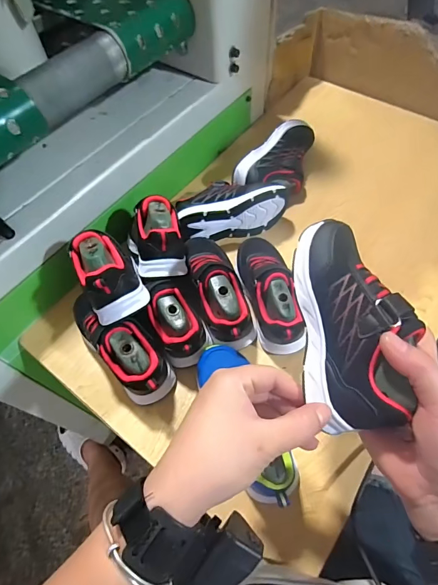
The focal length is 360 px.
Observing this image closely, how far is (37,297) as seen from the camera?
0.49 meters

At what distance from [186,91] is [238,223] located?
0.24 metres

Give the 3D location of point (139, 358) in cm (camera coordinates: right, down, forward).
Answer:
(-9.0, 7.5, 40.2)

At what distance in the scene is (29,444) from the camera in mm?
1121

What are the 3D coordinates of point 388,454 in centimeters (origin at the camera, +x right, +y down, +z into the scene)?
(12.7, 12.1, 26.5)

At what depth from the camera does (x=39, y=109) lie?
0.40 meters

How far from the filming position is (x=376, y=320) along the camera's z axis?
26.0 cm

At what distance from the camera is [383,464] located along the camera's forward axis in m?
0.27

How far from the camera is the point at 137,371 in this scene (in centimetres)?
39.7

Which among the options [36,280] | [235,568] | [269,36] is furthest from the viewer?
[269,36]

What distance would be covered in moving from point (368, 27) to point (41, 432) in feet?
4.42

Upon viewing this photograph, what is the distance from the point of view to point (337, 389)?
0.872ft

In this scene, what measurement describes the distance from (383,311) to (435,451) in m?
0.10

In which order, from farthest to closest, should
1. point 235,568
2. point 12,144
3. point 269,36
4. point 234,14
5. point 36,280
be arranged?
point 269,36 → point 234,14 → point 36,280 → point 12,144 → point 235,568

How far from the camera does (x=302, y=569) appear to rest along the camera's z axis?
35.8cm

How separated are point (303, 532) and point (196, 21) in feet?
2.22

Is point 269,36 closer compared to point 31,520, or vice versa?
point 269,36

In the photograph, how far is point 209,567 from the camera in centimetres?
23.2

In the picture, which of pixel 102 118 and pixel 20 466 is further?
pixel 20 466

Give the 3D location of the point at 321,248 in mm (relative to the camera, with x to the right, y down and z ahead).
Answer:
(87, -37, 301)

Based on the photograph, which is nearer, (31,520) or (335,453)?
(335,453)

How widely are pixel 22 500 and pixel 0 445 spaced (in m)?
0.19

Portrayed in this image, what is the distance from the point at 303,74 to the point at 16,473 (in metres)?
1.34
